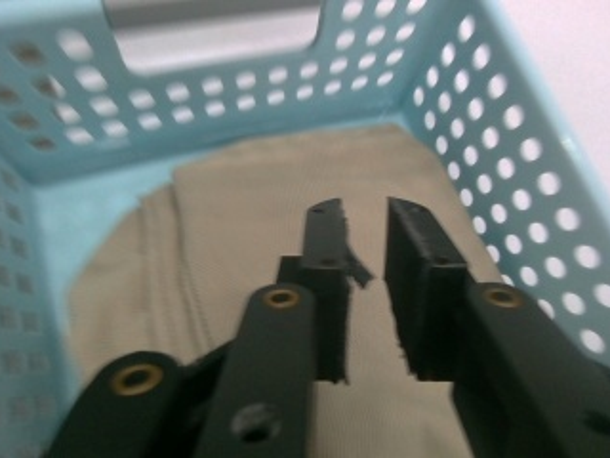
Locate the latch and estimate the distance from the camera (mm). I don't see the latch anywhere in the frame.
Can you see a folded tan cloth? Yes.
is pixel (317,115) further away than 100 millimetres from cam Yes.
